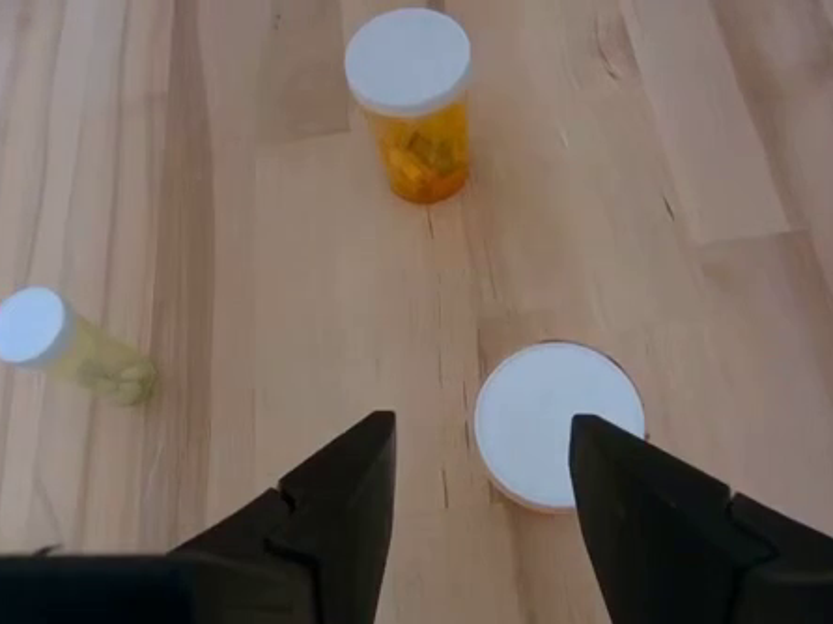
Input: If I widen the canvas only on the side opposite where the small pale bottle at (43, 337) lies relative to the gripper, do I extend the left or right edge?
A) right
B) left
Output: A
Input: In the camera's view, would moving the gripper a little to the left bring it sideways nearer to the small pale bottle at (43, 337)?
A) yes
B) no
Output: A
